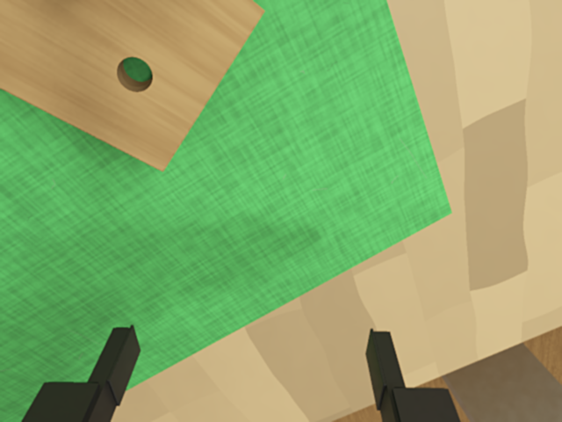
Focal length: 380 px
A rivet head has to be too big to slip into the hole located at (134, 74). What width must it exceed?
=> 1.1 centimetres
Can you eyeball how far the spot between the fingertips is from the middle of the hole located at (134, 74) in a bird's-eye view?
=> 8.1 centimetres
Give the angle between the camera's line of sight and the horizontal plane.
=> 56°
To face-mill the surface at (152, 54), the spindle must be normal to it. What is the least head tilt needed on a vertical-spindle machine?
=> 0°
